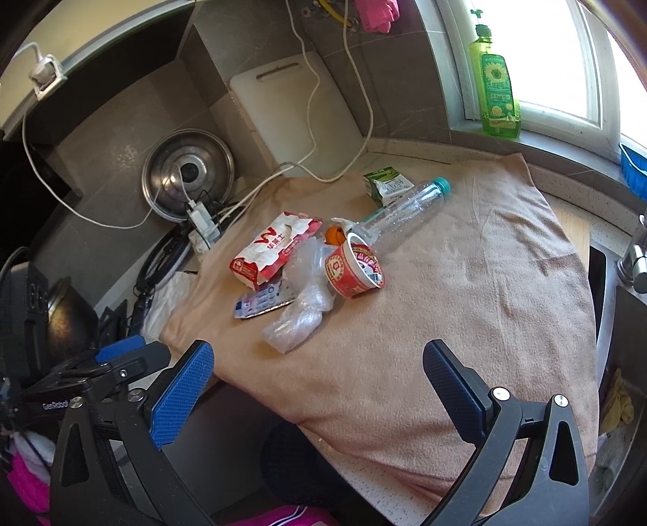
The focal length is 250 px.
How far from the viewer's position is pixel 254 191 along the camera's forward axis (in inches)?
20.33

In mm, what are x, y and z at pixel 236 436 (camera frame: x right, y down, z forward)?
(-192, 389, 461)

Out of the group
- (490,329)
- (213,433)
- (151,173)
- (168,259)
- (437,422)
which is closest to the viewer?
(437,422)

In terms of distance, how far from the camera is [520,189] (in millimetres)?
318

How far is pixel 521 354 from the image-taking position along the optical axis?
6.61 inches

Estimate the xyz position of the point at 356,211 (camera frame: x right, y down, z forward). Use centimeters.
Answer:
(6.8, -10.7, 45.1)

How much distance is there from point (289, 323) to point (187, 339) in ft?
0.681

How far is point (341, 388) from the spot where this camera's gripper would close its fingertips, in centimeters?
12.4

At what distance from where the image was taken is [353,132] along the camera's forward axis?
63.0cm

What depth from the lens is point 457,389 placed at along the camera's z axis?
0.074 metres

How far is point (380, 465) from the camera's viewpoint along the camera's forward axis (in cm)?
16.6

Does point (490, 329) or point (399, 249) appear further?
point (399, 249)

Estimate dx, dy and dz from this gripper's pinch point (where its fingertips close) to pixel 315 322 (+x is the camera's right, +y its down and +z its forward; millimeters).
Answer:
(-6, 24, 149)

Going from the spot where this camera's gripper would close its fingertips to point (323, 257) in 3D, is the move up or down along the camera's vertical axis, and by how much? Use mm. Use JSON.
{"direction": "up", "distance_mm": 52}

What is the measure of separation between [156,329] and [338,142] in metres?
0.640

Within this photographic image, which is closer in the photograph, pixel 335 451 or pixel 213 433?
pixel 335 451

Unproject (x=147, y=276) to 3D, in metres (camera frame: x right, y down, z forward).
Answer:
(-0.487, 0.021, 0.585)

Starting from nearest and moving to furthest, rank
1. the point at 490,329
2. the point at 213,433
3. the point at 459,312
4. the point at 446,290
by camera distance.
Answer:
the point at 490,329 → the point at 459,312 → the point at 446,290 → the point at 213,433

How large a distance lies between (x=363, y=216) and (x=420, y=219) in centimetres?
10.9

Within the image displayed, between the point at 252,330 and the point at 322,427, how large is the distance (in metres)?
0.172

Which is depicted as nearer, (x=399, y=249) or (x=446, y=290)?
(x=446, y=290)

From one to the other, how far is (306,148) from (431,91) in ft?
1.104

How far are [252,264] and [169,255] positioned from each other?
375mm

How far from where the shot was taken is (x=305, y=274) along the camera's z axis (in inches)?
12.81

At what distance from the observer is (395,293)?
0.925 ft

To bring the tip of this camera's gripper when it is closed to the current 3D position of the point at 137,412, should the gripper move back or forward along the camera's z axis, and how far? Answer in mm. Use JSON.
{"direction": "back", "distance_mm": 73}

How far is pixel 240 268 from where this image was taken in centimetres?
38.7
